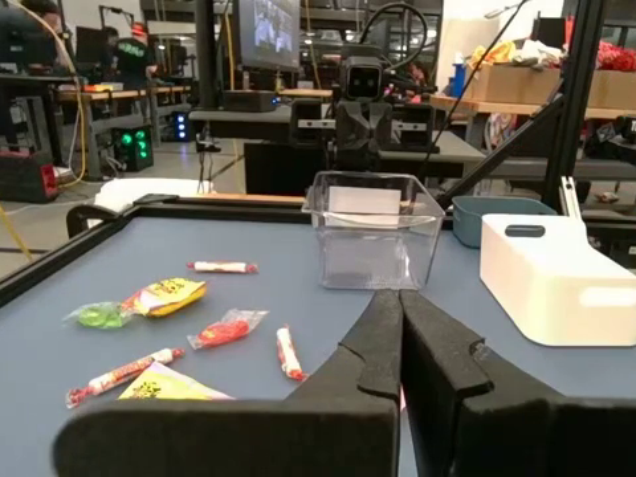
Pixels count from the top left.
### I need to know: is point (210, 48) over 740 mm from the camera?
yep

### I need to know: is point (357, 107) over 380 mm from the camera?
yep

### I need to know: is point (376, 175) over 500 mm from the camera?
yep

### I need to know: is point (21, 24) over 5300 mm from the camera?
nope

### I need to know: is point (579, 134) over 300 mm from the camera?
yep

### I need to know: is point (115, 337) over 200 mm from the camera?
yep

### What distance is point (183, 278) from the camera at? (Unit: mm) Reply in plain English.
The distance between the lens and point (183, 278) is 504 mm.

